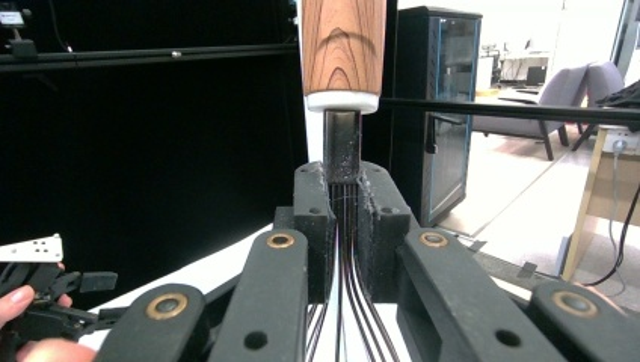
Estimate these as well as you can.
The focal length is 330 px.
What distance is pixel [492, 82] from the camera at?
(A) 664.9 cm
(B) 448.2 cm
B
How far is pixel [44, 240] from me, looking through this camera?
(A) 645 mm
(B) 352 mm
B
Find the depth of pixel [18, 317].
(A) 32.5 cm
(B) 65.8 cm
A
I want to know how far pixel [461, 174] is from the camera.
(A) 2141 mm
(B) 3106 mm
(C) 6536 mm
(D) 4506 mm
A
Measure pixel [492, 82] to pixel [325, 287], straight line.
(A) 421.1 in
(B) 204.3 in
B
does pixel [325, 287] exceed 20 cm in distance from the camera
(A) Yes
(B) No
B
